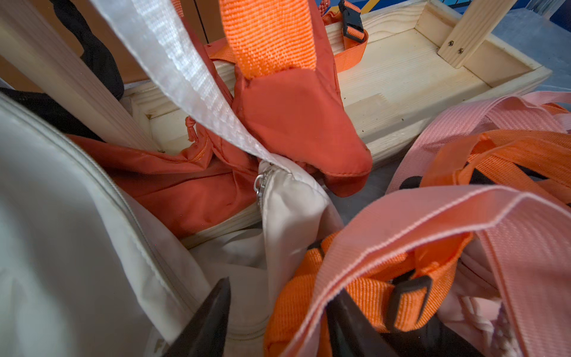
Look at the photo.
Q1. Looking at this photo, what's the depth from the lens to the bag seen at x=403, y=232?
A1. 73 millimetres.

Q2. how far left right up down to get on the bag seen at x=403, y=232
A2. 45 millimetres right / 37 millimetres up.

